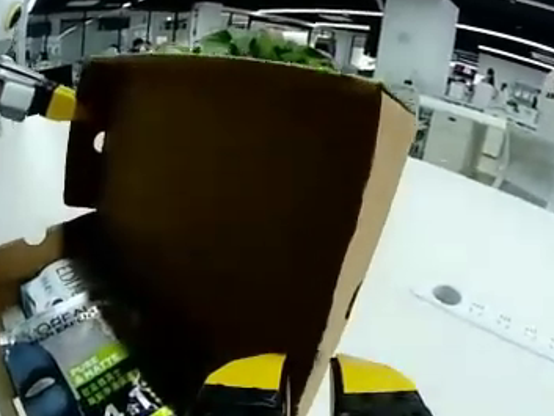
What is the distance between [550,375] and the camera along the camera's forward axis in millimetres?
241

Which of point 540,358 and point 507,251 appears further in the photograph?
point 507,251

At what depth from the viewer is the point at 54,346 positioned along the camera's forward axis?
0.611 ft

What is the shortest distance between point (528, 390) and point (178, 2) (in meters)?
7.046

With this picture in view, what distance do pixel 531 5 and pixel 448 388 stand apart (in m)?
5.851

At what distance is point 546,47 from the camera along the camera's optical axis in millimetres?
4051

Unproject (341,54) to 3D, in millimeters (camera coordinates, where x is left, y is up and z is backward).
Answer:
(-1113, 2763, -5410)

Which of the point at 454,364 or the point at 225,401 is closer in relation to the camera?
the point at 225,401

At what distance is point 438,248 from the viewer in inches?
19.14

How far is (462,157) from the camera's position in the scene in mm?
2656

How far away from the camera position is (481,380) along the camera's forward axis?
254 millimetres

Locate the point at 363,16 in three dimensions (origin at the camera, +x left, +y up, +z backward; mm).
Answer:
(-1483, 3444, -5085)

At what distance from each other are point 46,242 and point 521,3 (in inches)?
237.07

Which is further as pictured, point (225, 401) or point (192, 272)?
point (192, 272)

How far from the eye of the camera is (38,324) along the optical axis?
0.200 m

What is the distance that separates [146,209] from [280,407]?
0.209 meters

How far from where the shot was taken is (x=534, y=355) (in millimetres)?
272
